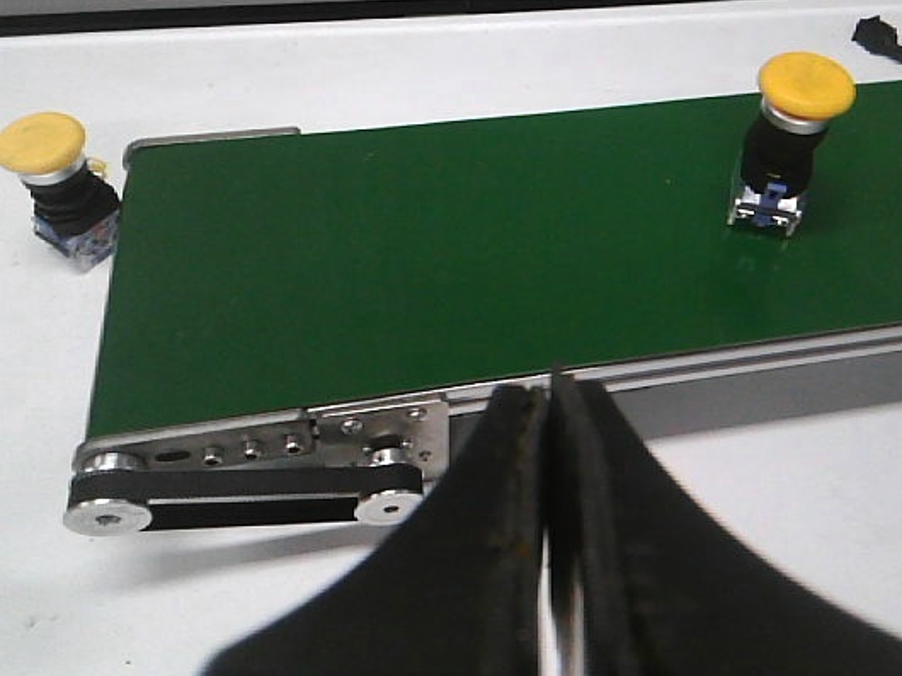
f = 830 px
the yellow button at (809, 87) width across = 3.6 cm.
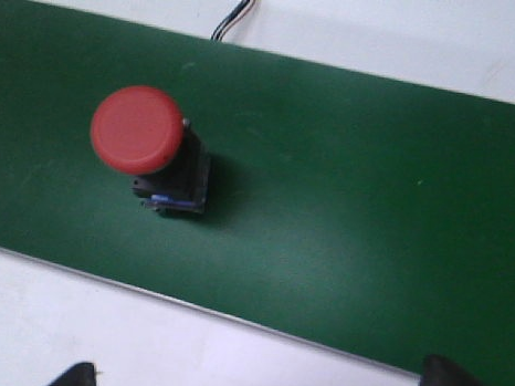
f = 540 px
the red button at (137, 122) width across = 3.6 cm.
